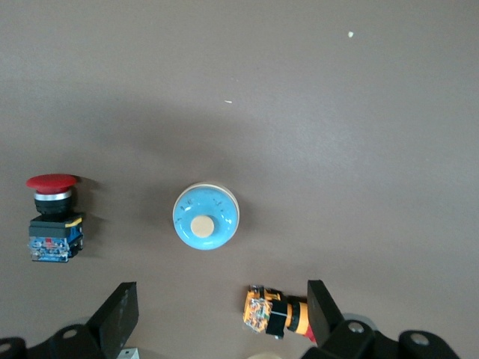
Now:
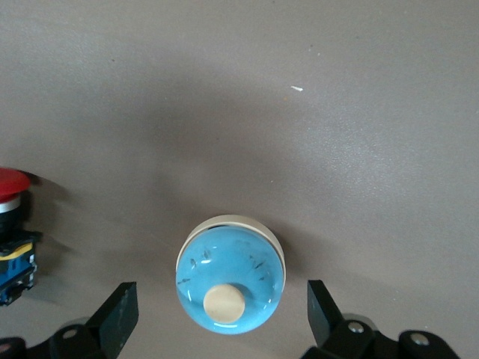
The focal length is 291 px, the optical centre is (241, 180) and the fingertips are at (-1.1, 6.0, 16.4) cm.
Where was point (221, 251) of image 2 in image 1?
[196, 199]
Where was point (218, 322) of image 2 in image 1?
[200, 236]
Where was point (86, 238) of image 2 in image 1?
[114, 211]
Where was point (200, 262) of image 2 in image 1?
[186, 207]
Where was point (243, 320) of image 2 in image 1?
[215, 235]
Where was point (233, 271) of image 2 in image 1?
[205, 208]
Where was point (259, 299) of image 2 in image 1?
[223, 223]
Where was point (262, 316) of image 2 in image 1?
[226, 233]
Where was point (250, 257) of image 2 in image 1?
[213, 199]
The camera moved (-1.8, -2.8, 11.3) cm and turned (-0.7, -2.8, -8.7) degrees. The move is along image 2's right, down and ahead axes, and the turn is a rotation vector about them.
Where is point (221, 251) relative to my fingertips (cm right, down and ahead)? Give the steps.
Match in image 1: (196, 199)
Lens distortion: small
Corrected for the turn = (196, 199) rotated by (0.7, 2.8, 8.7) degrees = (208, 189)
Disparity in y = 189 - 251 = -62 px
Pixels from centre = 189 - 180 = 9 px
Depth = (focal length * move down - pixels from centre * move ahead) / disparity = (291 * (-2.8) - 9 * 11.3) / (-62) = (-814.8 - 101.7) / (-62) = -916.5 / (-62) = 14.8 cm
Right of the camera = (x - centre x) * depth / focal length = (221 - 241) * 14.8 / 291 = -1.0 cm
Down from the camera = (y - centre y) * depth / focal length = (251 - 180) * 14.8 / 291 = 3.6 cm
From the fingertips = (right, down, depth) - fingertips = (-1.0, 3.6, 14.8) - (-1.1, 6.0, 16.4) = (0.1, -2.4, -1.6) cm
If I closed now, would that point be between the fingertips? no
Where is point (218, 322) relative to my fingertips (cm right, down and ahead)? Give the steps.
Match in image 1: (200, 236)
Lens distortion: small
Corrected for the turn = (200, 236) rotated by (0.7, 2.8, 8.7) degrees = (207, 226)
Disparity in y = 226 - 322 = -96 px
Pixels from centre = 226 - 180 = 46 px
Depth = (focal length * move down - pixels from centre * move ahead) / disparity = (291 * (-2.8) - 46 * 11.3) / (-96) = (-814.8 - 519.8) / (-96) = -1334.6 / (-96) = 13.9 cm
Right of the camera = (x - centre x) * depth / focal length = (218 - 241) * 13.9 / 291 = -1.1 cm
Down from the camera = (y - centre y) * depth / focal length = (322 - 180) * 13.9 / 291 = 6.8 cm
From the fingertips = (right, down, depth) - fingertips = (-1.1, 6.8, 13.9) - (-1.1, 6.0, 16.4) = (0.0, 0.8, -2.5) cm
If I closed now, would that point be between the fingertips? yes
